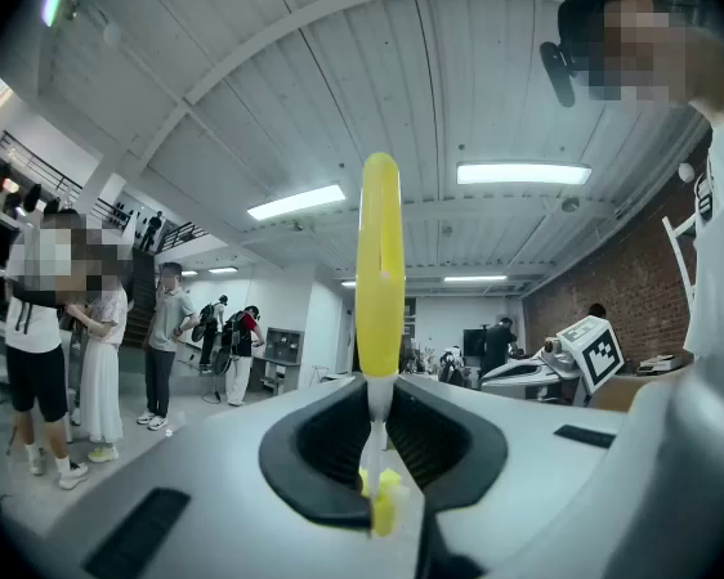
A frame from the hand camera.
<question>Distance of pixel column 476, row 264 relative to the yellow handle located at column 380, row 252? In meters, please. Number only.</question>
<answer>4.421</answer>
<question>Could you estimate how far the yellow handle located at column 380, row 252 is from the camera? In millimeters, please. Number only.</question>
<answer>81</answer>
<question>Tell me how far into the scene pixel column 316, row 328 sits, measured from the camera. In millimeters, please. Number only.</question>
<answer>4058</answer>
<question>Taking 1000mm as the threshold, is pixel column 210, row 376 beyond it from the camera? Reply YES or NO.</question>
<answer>YES</answer>
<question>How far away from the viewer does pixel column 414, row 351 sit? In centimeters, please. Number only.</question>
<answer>320.4</answer>
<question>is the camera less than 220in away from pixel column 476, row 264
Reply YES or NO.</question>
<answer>YES</answer>
